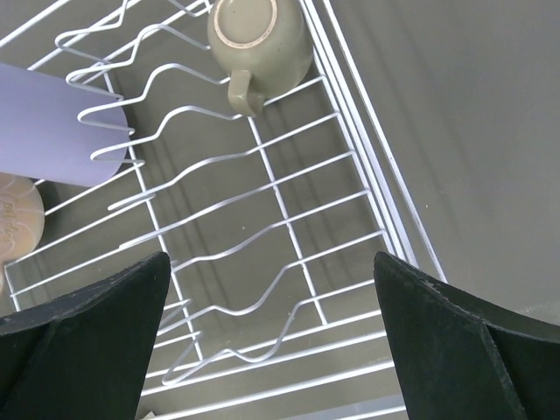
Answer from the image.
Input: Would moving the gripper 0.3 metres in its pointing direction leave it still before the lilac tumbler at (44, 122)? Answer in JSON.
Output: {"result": false}
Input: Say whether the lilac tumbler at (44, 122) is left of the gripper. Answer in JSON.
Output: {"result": true}
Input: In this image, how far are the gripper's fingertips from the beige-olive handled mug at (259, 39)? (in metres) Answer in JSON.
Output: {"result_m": 0.129}
